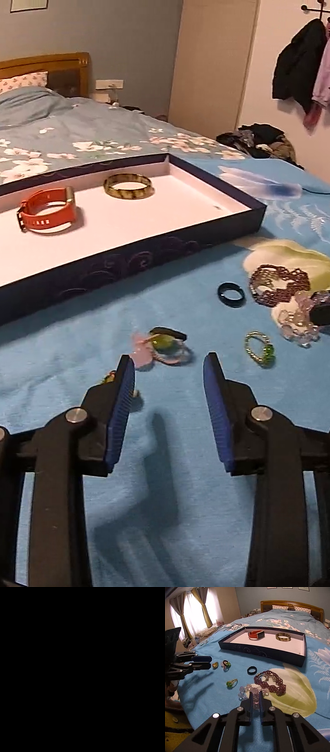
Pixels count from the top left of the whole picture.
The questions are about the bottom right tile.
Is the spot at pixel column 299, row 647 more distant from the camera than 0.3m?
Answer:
No
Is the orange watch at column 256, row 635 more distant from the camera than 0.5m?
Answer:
No
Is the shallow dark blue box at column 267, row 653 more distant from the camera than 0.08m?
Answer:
Yes
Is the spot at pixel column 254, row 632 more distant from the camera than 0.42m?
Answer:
No
